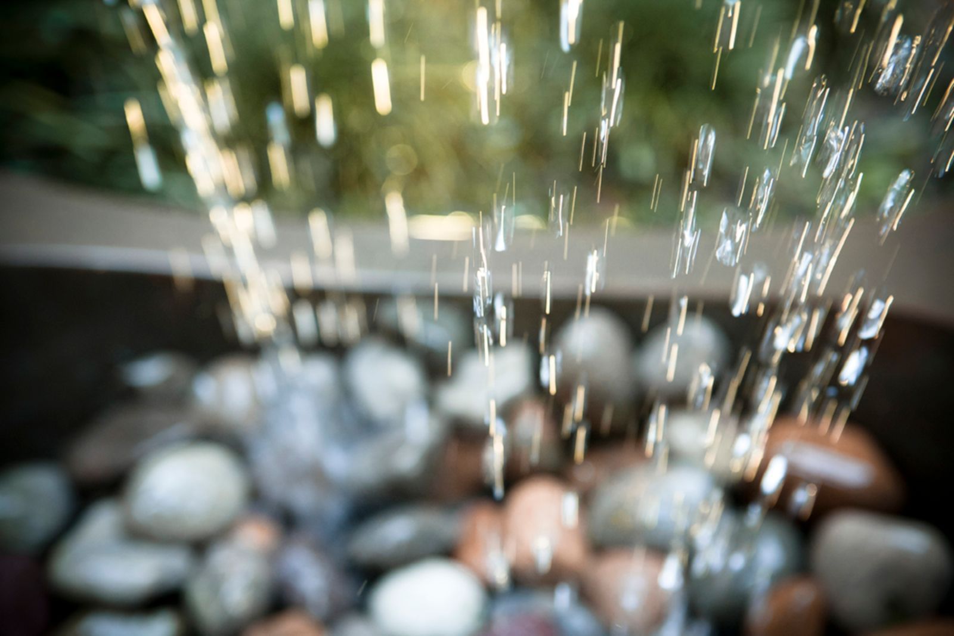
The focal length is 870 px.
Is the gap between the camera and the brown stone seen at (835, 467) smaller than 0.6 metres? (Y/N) Y.
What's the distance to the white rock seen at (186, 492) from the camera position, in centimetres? Approximately 42.2 centimetres.
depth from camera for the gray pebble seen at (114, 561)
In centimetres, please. Approximately 39.9 centimetres.
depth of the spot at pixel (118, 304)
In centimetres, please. Approximately 48.8 centimetres.
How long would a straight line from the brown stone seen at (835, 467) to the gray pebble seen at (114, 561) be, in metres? Approximately 0.323 metres.
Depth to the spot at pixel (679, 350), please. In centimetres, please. Approximately 42.0 centimetres.
